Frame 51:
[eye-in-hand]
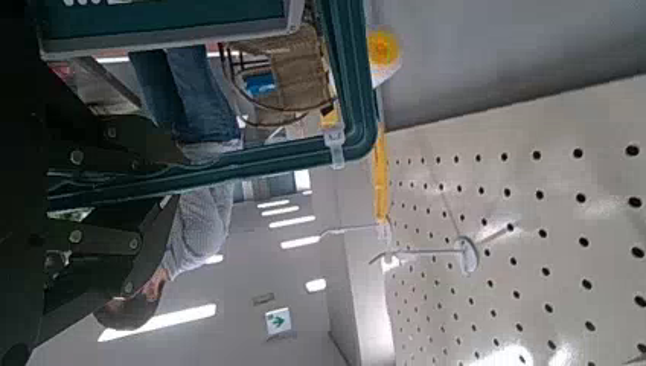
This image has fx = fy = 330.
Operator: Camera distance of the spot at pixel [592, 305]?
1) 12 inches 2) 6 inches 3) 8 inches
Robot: 3
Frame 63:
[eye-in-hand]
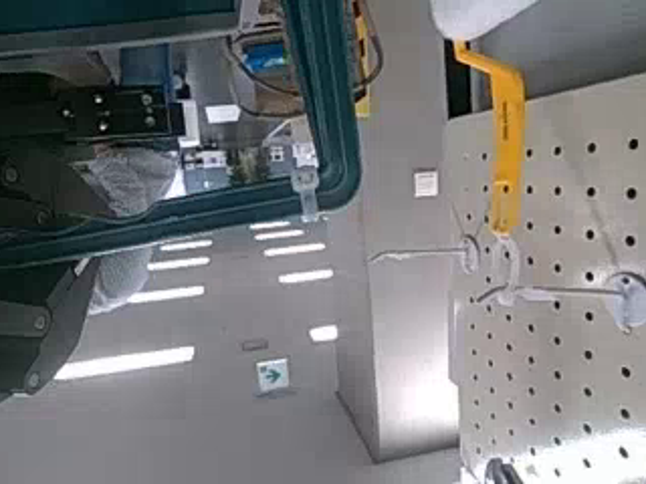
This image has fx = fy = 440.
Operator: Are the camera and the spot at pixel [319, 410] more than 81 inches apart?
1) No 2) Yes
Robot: 2
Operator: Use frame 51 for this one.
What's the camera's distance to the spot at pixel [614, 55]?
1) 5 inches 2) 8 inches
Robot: 2
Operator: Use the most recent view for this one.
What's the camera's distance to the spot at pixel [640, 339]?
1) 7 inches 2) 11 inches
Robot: 2
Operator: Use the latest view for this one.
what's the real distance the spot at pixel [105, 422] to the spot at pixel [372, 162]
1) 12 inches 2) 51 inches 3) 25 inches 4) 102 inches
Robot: 4
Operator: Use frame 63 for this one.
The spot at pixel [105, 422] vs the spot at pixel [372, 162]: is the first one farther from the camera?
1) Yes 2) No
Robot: 1
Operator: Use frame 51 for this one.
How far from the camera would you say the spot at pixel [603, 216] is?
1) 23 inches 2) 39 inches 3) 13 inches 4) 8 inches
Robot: 4
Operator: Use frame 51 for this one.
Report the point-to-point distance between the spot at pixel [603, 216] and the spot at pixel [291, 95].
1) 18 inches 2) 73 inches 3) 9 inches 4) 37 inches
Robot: 2
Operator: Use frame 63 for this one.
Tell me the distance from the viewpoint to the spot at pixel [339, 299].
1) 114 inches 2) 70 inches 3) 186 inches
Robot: 1
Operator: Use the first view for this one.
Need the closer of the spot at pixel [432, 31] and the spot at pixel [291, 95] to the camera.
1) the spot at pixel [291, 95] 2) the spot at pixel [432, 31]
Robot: 2
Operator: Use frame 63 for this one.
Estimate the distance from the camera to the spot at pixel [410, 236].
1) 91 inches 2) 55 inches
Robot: 1
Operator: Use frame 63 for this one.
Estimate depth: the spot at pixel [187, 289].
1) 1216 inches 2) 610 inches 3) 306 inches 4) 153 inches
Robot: 4
